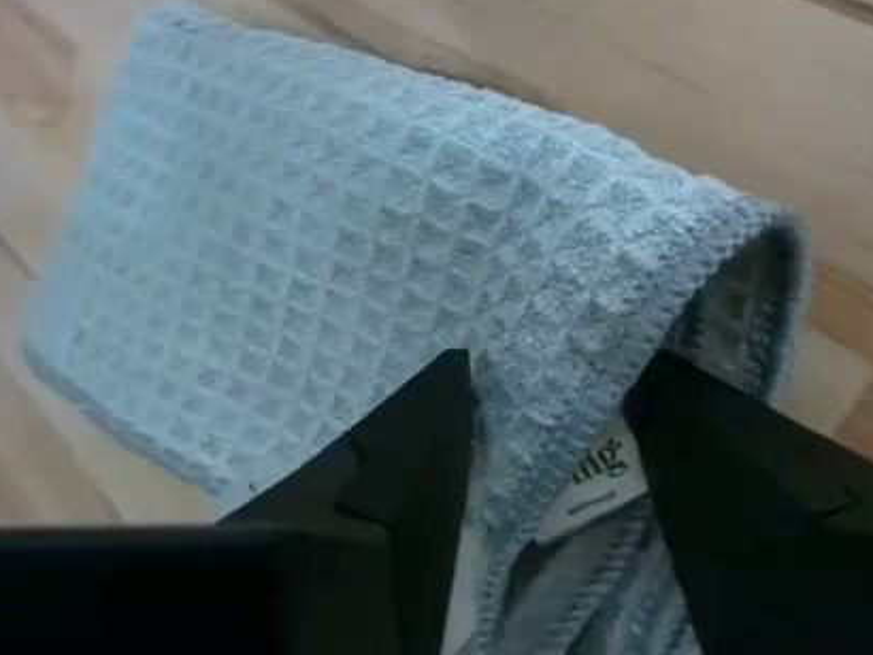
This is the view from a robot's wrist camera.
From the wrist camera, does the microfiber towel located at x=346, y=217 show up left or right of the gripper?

left

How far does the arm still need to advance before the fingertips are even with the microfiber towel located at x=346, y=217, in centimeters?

Approx. 2.1 cm.

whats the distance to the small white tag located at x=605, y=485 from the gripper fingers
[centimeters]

1.6 cm, roughly.

